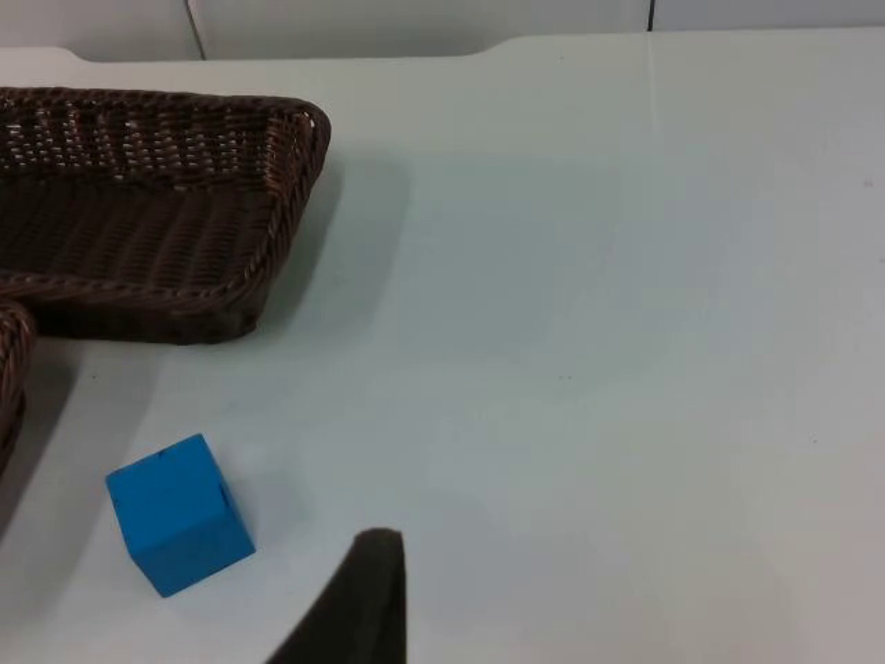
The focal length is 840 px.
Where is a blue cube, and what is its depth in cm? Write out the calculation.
Location: (180, 515)
Opposite edges: (148, 455), (205, 577)
Apparent size = √((205 − 148)² + (577 − 455)²) = 135 px
True size ≈ 6.6 cm
Depth = focal length × true size / apparent size = 840 × 6.6 / 135 = 41.1 cm
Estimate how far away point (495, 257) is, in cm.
55.3
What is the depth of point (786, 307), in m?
0.51
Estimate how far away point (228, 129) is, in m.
0.58
